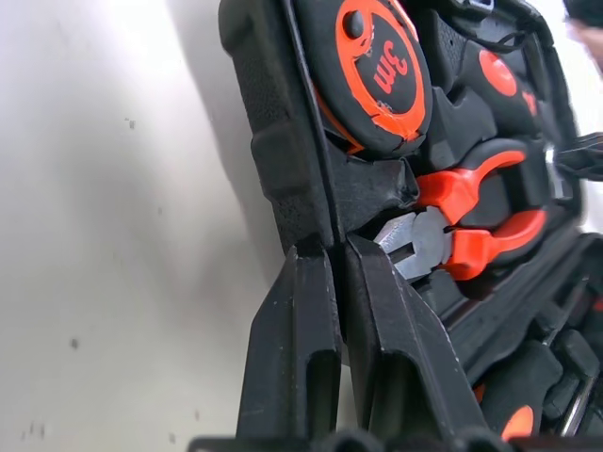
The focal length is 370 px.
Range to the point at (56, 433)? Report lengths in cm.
approx. 8.0cm
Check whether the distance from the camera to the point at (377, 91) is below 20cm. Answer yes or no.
yes
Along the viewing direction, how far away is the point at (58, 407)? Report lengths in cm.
approx. 8.2cm
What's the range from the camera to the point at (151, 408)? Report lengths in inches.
approx. 3.6in
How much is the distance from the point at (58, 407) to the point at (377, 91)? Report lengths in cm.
approx. 11.3cm
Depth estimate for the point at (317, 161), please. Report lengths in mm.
approx. 94mm
